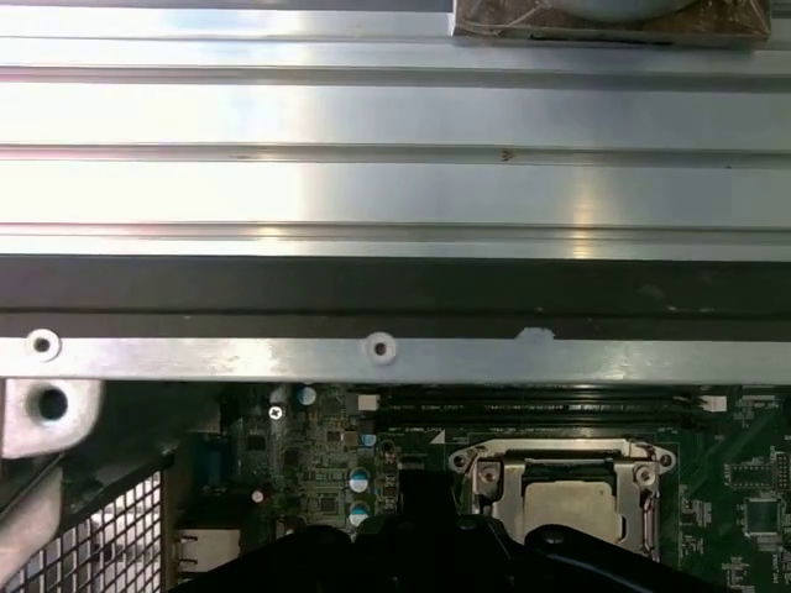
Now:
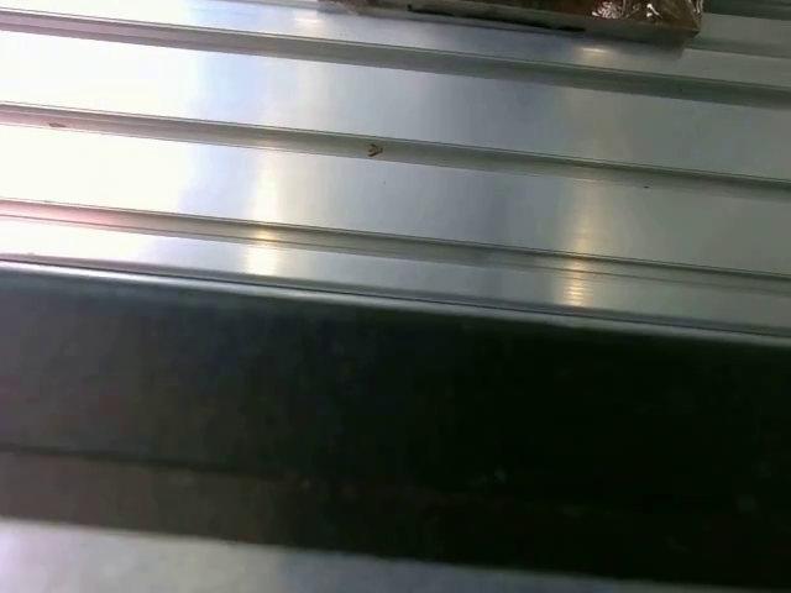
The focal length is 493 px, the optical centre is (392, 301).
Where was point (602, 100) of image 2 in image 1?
[690, 101]
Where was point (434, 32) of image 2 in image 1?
[551, 55]
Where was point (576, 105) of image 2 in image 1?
[669, 107]
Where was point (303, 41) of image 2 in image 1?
[444, 70]
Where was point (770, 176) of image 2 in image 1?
out of view
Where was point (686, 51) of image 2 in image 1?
[757, 52]
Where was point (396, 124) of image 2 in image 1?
[525, 134]
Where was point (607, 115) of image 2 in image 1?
[695, 113]
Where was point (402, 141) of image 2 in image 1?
[530, 147]
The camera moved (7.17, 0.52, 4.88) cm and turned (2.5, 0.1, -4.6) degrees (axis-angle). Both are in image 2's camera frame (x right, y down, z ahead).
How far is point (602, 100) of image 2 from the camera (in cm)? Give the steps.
Same point in image 1: (690, 101)
Lens distortion: small
Without the rotation = (690, 101) rotated by (-2.5, -0.1, 4.6) degrees = (698, 150)
Parallax in x = 698 - 602 = 96 px
Pixels from centre = 698 - 392 = 306 px
Depth = (focal length · move right - pixels from centre · move ahead) / parallax = (493 · 7.17 - 306 · 4.88) / 96 = (3534.81 - 1493.28) / 96 = 2041.53 / 96 = 21.3 cm
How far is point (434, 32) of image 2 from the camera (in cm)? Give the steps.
Same point in image 1: (551, 55)
Lens distortion: small
Without the rotation = (551, 55) rotated by (-2.5, -0.1, 4.6) degrees = (565, 95)
Parallax in x = 565 - 434 = 131 px
Pixels from centre = 565 - 392 = 173 px
Depth = (focal length · move right - pixels from centre · move ahead) / parallax = (493 · 7.17 - 173 · 4.88) / 131 = (3534.81 - 844.24) / 131 = 2690.57 / 131 = 20.5 cm
